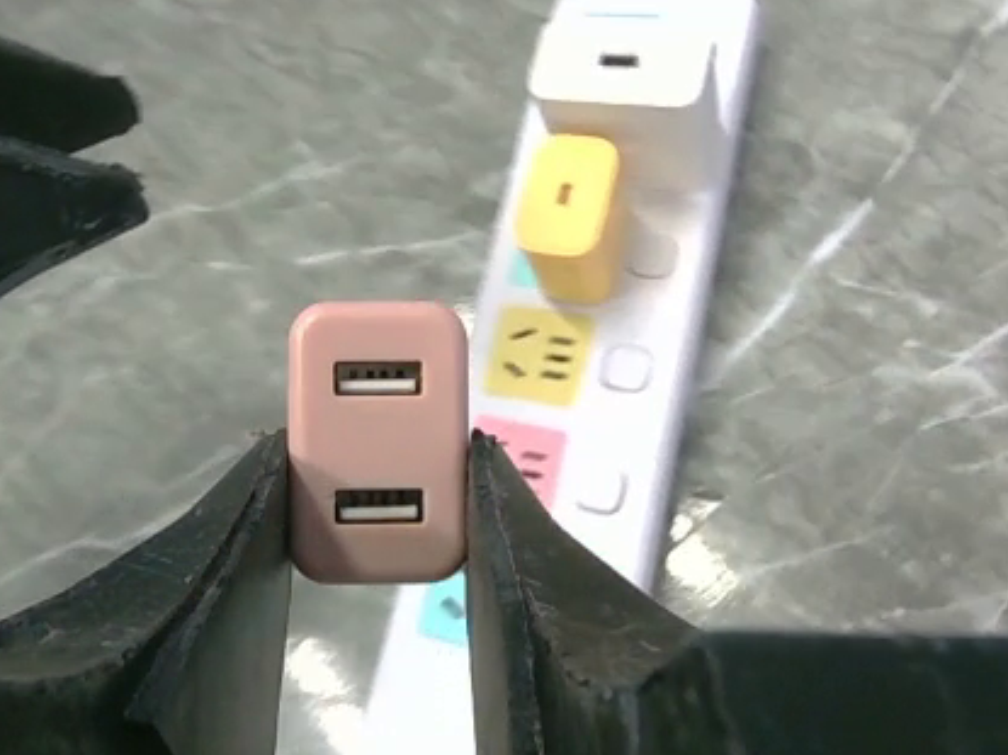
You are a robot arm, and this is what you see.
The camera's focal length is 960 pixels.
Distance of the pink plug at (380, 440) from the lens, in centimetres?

13.3 cm.

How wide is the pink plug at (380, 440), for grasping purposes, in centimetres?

2.5 cm.

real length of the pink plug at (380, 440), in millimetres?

39 mm.

